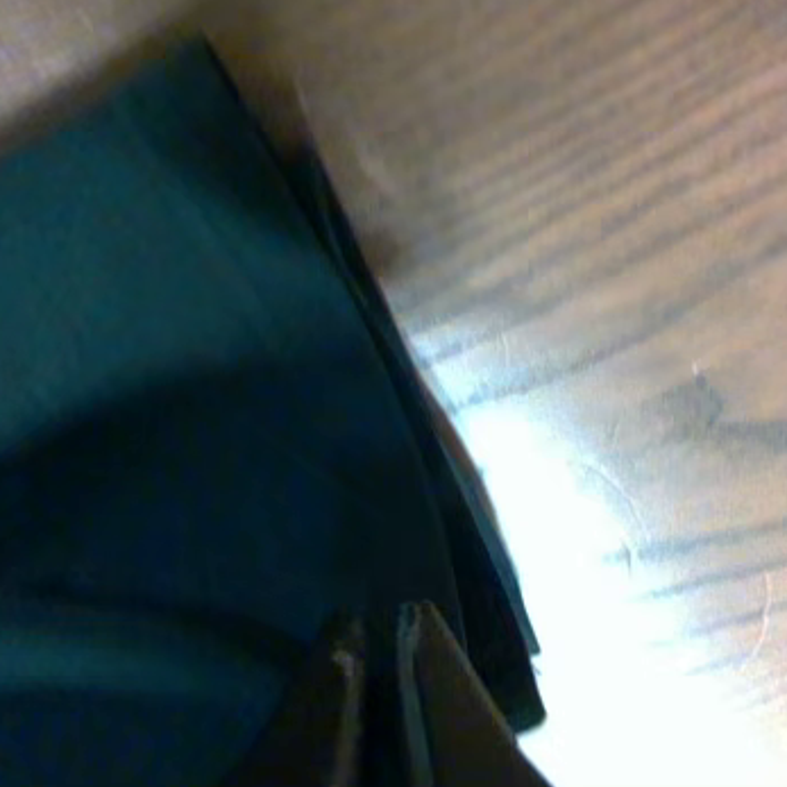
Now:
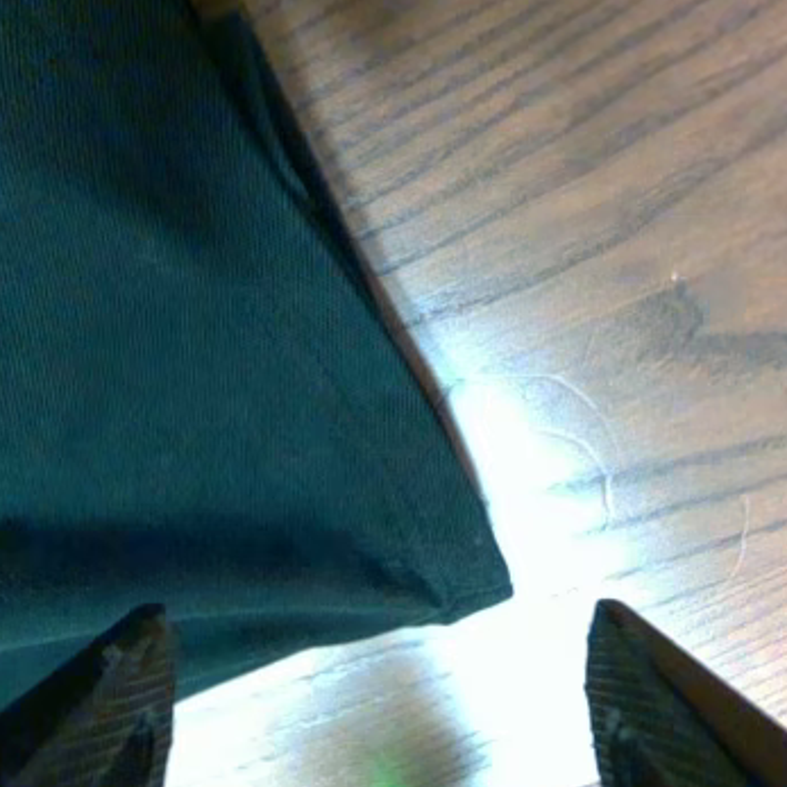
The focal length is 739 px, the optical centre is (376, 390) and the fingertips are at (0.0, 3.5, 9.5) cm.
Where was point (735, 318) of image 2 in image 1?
[754, 408]
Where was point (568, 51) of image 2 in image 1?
[597, 172]
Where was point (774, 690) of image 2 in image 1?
out of view
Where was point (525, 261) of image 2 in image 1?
[557, 356]
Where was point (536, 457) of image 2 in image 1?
[567, 533]
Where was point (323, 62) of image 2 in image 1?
[377, 184]
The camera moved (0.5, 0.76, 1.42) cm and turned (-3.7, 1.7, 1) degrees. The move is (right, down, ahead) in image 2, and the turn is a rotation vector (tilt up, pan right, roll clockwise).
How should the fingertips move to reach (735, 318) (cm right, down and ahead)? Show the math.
Match in image 1: (754, 408)
Lens distortion: small
With the camera's turn undone = (754, 408) rotated by (3.7, -1.7, -1) degrees = (727, 354)
Parallax in y = 354 − 318 = 36 px
Pixels from centre = 354 − 390 = -36 px
Depth = (focal length × move down − pixels from centre × move ahead) / parallax = (739 × 0.76 − (-36) × 1.42) / 36 = (561.64 − (-51.12)) / 36 = 612.76 / 36 = 17.0 cm
Right of the camera = (x − centre x) × depth / focal length = (735 − 376) × 17.0 / 739 = 8.3 cm
Down from the camera = (y − centre y) × depth / focal length = (318 − 390) × 17.0 / 739 = -1.7 cm
Offset = (right, down, depth) − fingertips = (8.3, -1.7, 17.0) − (0.0, 3.5, 9.5) = (8.3, -5.2, 7.5) cm
Would closing now pinch that exact spot? no
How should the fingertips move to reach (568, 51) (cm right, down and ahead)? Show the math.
Match in image 1: (597, 172)
Lens distortion: small
With the camera's turn undone = (597, 172) rotated by (3.7, -1.7, -1) degrees = (574, 117)
Parallax in y = 117 − 51 = 66 px
Pixels from centre = 117 − 390 = -273 px
Depth = (focal length × move down − pixels from centre × move ahead) / parallax = (739 × 0.76 − (-273) × 1.42) / 66 = (561.64 − (-387.66)) / 66 = 949.3 / 66 = 14.4 cm
Right of the camera = (x − centre x) × depth / focal length = (568 − 376) × 14.4 / 739 = 3.7 cm
Down from the camera = (y − centre y) × depth / focal length = (51 − 390) × 14.4 / 739 = -6.6 cm
Offset = (right, down, depth) − fingertips = (3.7, -6.6, 14.4) − (0.0, 3.5, 9.5) = (3.7, -10.1, 4.9) cm
Would closing now pinch that exact spot? no
